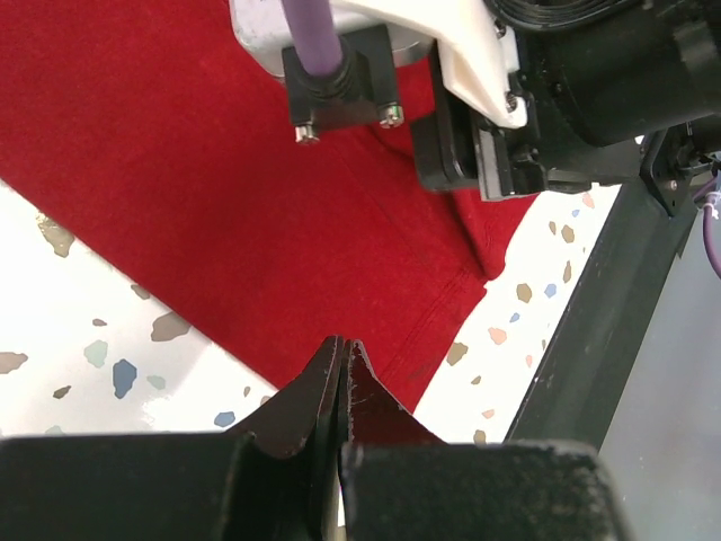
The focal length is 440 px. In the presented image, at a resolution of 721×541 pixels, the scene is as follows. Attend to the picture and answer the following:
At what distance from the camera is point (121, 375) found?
0.597 feet

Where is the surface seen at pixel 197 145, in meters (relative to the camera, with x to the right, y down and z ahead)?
(-0.075, -0.057, 0.193)

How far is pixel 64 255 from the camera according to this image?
0.170m

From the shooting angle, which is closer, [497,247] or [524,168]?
[524,168]

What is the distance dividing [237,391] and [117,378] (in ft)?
0.170

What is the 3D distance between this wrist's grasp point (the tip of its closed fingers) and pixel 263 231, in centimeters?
8.9

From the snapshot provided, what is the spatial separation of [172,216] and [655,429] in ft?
1.559

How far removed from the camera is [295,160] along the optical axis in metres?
0.219

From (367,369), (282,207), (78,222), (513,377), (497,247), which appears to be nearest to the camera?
(367,369)

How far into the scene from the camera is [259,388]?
21.5cm

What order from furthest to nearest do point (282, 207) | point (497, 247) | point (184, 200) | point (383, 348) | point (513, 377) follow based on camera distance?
point (513, 377) → point (497, 247) → point (383, 348) → point (282, 207) → point (184, 200)

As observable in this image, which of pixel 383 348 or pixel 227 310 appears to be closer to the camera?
pixel 227 310

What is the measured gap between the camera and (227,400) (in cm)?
20.7

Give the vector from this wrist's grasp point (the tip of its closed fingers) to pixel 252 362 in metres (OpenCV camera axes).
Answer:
(-0.047, 0.018, 0.064)

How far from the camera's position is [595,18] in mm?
114

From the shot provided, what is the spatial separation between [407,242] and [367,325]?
0.174 feet

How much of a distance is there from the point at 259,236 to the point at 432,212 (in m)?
0.108

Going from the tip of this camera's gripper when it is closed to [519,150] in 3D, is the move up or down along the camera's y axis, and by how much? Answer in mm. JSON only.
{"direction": "up", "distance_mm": 59}

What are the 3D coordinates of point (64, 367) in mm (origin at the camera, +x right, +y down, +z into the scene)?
(-119, 37, 171)

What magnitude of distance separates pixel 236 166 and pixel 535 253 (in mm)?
229

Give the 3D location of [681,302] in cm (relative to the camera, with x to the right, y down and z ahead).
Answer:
(32.9, 3.0, 45.6)

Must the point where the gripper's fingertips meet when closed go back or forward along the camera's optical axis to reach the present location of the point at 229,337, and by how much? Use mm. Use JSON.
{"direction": "forward", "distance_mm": 57}

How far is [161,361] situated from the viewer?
0.625ft

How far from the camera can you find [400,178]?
253 millimetres

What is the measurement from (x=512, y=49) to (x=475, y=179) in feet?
0.121

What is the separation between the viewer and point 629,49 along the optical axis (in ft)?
0.365

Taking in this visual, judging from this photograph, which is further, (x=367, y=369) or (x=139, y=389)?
(x=139, y=389)
